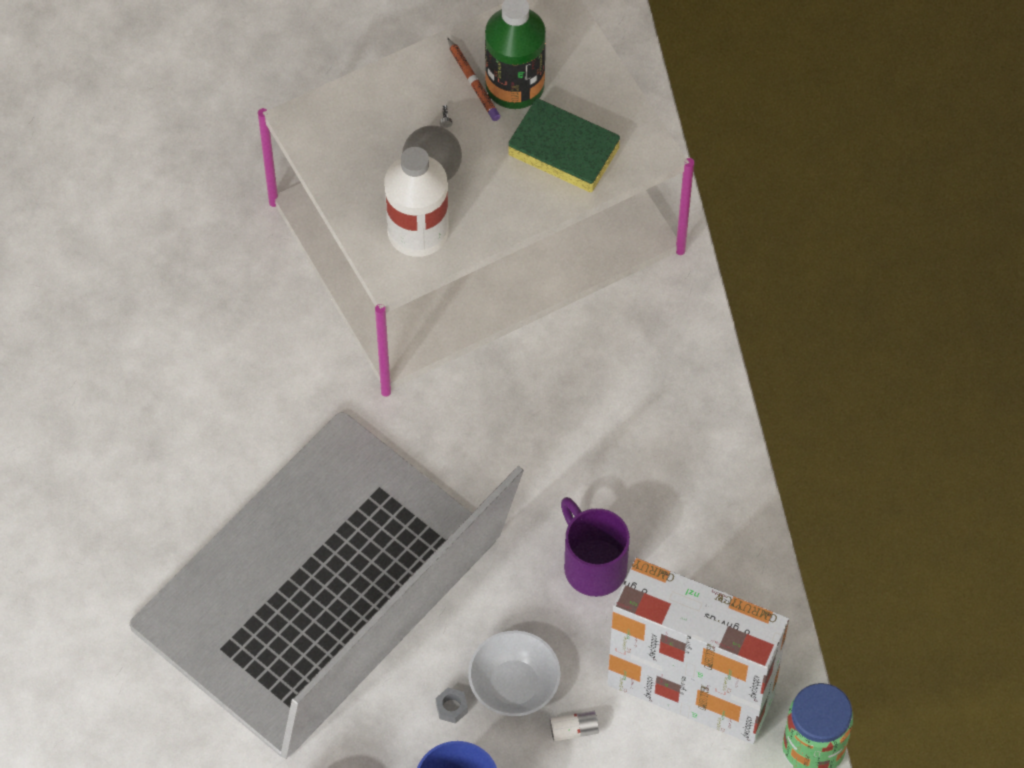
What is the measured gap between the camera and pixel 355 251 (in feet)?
11.98

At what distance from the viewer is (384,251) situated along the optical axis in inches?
143.73

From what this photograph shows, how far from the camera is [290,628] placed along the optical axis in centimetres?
364.8

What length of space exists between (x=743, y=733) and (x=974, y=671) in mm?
1006

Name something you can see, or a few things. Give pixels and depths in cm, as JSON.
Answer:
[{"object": "battery", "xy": [574, 725], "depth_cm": 358.3}, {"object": "sponge", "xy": [564, 145], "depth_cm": 368.4}]

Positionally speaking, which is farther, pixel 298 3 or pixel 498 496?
pixel 298 3

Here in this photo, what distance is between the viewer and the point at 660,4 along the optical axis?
197.40 inches

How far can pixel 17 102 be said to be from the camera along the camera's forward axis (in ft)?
13.04

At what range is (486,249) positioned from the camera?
3652 millimetres

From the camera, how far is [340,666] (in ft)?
11.26

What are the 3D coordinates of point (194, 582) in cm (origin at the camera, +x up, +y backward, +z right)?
(-22.1, -367.4, -35.4)

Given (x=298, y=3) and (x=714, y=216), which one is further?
(x=714, y=216)

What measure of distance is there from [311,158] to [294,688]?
1.952 feet

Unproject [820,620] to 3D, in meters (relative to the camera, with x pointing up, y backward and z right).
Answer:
(-0.327, -4.549, 0.426)

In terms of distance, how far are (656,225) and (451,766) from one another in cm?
72.7

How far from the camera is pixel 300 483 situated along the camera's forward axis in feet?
12.24

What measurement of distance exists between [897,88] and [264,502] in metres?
1.60

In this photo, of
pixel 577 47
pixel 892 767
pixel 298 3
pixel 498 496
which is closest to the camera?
pixel 498 496
